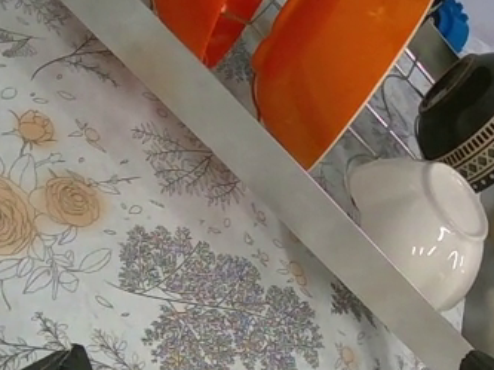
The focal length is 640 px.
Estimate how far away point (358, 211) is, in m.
0.36
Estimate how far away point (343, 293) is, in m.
0.41
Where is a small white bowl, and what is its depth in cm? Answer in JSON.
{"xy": [422, 214], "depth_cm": 34.5}
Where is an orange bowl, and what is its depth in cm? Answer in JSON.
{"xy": [352, 14], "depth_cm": 29.3}
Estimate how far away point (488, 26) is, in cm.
85.1
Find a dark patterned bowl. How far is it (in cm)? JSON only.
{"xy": [491, 107], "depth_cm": 41.1}
